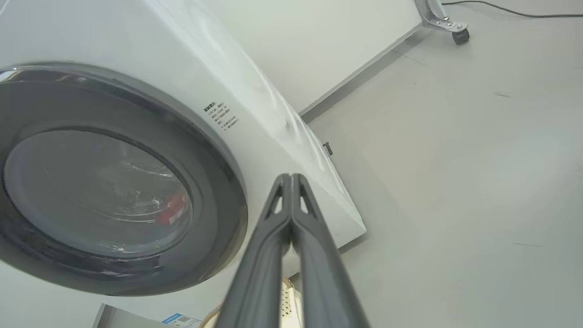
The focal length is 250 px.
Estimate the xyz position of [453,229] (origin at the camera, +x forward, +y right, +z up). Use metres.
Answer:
(0.487, 0.307, -0.125)

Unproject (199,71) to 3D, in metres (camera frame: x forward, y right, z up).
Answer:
(0.302, -0.114, 0.114)

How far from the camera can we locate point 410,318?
0.44m

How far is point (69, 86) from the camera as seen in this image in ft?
0.84

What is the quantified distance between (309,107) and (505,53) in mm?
616

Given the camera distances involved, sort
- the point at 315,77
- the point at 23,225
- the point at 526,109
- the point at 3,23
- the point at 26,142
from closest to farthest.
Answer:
the point at 3,23 → the point at 26,142 → the point at 23,225 → the point at 526,109 → the point at 315,77

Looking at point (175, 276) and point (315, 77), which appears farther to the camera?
point (315, 77)

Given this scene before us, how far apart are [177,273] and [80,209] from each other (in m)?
0.22

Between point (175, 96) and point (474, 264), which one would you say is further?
point (474, 264)

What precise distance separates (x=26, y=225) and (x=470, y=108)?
0.97 m

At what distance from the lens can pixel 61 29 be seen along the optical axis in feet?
0.81

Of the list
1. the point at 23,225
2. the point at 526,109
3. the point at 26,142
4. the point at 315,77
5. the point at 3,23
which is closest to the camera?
the point at 3,23

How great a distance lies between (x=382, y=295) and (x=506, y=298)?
0.624 ft

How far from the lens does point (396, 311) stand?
458 mm

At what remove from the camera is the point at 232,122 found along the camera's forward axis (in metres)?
0.35

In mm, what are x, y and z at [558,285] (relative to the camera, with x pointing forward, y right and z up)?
(353, 380, -173)

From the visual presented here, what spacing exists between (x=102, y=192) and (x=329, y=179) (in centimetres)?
43.6

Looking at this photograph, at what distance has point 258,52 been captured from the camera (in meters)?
0.84

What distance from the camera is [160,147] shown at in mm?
336

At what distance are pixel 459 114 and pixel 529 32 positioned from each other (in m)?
0.32

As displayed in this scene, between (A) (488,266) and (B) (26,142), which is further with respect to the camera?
(A) (488,266)

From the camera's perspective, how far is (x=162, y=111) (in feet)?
0.96

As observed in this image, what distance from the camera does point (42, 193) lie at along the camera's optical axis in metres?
0.40
